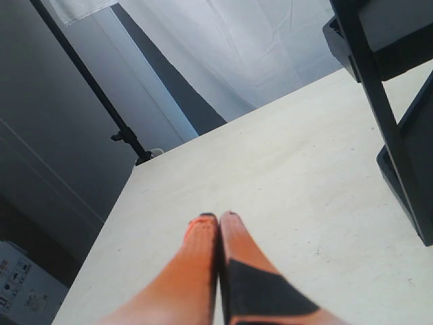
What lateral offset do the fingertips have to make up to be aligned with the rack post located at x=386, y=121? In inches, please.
4.9 inches to the right.
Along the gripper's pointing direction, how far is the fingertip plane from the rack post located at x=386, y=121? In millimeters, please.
136 millimeters.
